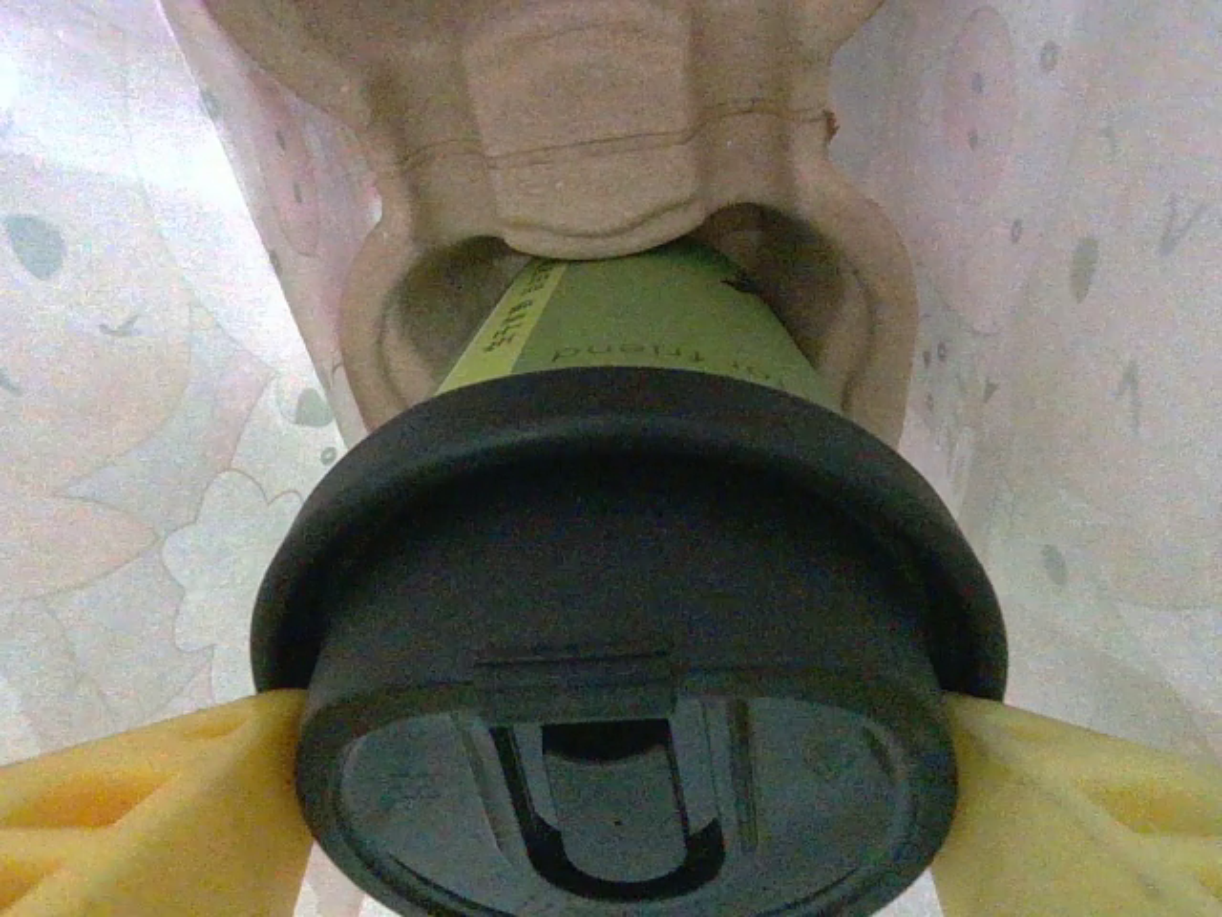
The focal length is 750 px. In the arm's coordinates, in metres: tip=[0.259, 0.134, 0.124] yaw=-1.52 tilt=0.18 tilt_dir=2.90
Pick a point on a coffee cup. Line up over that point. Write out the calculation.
Coffee cup: at (631, 575)
Going straight down, the gripper lands at: (618, 726)
Error right in the image ~ 0.002 m
Error up in the image ~ 0.033 m
Image right, in the arm's axes = (cos(yaw), sin(yaw)) = (cos(-1.52), sin(-1.52)) = (0.051, -0.999)
Image up, in the arm's axes = (-sin(yaw), cos(yaw)) = (0.999, 0.051)
Move = error right * image right + error up * image up = 0.002 * (0.051, -0.999) + 0.033 * (0.999, 0.051) = (0.033, 0.000) m
Goal = tip + move = (0.259, 0.134) + (0.033, 0.000) = (0.292, 0.134) m
Length of the move = sqrt(0.033**2 + 0.000**2) = 0.033 m
Lined up before the move (within 0.02 m)? 0.033 >= 0.02, so no
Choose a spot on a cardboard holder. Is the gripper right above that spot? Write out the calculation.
Cardboard holder: at (611, 134)
Going straight down, the gripper lands at: (618, 726)
Error right in the image ~ -0.004 m
Error up in the image ~ 0.054 m
Image right, in the arm's axes = (cos(yaw), sin(yaw)) = (cos(-1.52), sin(-1.52)) = (0.051, -0.999)
Image up, in the arm's axes = (-sin(yaw), cos(yaw)) = (0.999, 0.051)
Move = error right * image right + error up * image up = -0.004 * (0.051, -0.999) + 0.054 * (0.999, 0.051) = (0.054, 0.007) m
Goal = tip + move = (0.259, 0.134) + (0.054, 0.007) = (0.313, 0.141) m
Length of the move = sqrt(0.054**2 + 0.007**2) = 0.054 m
Lined up (within 0.02 m)? 0.054 >= 0.02, so no
